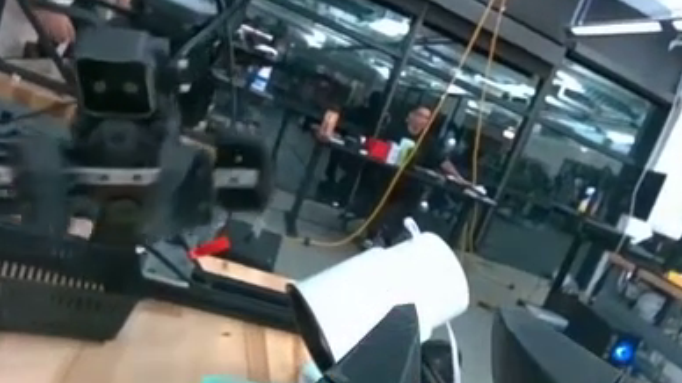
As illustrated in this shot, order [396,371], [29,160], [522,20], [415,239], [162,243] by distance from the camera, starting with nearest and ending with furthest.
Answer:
[396,371] < [29,160] < [415,239] < [162,243] < [522,20]

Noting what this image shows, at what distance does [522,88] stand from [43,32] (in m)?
3.890

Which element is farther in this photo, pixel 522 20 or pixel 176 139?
pixel 522 20

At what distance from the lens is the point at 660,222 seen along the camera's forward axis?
3391 millimetres

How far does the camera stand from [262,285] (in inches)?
29.72

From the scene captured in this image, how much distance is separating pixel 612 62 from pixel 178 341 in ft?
16.736

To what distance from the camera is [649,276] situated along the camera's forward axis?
3.166 m

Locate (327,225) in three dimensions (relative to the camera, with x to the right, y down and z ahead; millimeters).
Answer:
(-87, 262, 4363)

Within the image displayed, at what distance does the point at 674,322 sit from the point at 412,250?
3.427 m

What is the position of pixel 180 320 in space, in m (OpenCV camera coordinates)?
(-0.165, 0.135, 0.607)

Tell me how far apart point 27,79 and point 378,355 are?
1.774 meters

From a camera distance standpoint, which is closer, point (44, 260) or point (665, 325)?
point (44, 260)

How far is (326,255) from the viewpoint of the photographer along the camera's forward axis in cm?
368.2

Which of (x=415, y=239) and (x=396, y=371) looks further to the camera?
(x=415, y=239)

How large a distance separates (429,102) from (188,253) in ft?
13.900

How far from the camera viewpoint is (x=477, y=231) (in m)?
4.825

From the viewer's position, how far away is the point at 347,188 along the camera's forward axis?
4340 millimetres

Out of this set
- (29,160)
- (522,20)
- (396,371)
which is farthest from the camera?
(522,20)

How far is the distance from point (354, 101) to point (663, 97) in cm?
279.7

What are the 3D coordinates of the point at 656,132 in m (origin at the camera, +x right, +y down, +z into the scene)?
(2.862, -0.546, 4.908)

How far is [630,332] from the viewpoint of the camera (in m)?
3.023

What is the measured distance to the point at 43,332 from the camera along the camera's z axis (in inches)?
19.45

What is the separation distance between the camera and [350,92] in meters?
4.675
